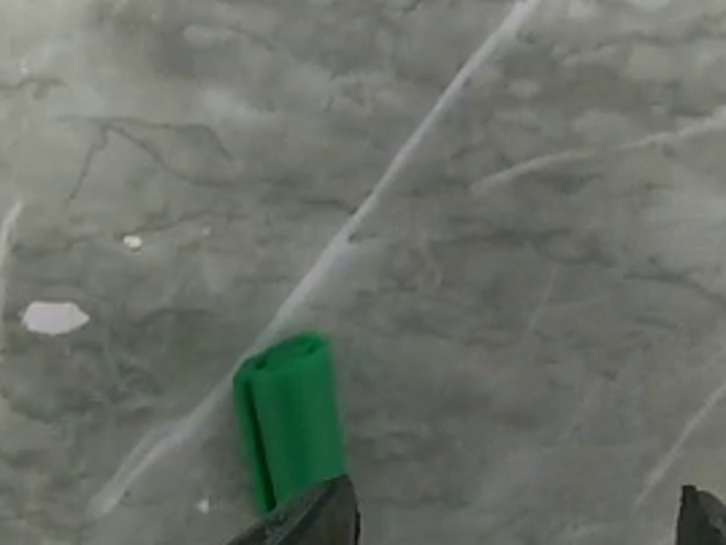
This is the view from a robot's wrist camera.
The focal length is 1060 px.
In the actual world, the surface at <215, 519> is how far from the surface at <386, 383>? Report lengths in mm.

About 35 mm.

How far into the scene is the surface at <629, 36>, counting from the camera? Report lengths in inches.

About 6.4 in.

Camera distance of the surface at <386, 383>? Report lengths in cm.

About 17.3 cm.

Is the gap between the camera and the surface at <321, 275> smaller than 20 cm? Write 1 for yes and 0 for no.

1

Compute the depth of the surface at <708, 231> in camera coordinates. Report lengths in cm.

About 17.6 cm.

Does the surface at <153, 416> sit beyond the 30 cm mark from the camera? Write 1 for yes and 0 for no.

0

